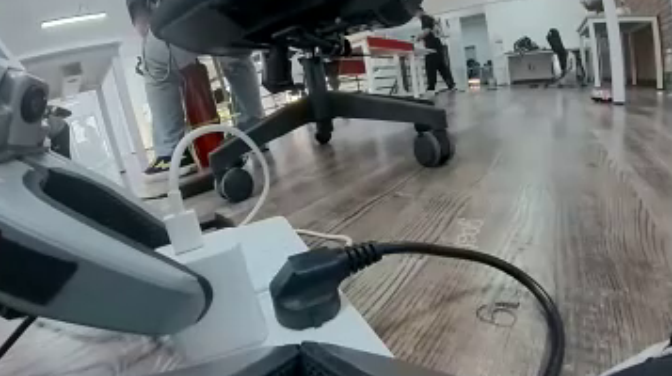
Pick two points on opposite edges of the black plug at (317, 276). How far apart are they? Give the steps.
Physical size ≈ 2.8 cm
Edges: (292, 257), (337, 291)
Size in the image = sqrt((337 - 292)^2 + (291 - 257)^2) = 56 px
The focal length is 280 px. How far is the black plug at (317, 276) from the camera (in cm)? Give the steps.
Depth = focal length * physical size / size in the image = 280 * 2.8 / 56 = 14.0 cm
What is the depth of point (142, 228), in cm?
14.3
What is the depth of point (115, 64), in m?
1.302
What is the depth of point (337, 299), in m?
0.140
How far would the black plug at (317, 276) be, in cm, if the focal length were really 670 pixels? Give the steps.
Depth = focal length * physical size / size in the image = 670 * 2.8 / 56 = 33.5 cm
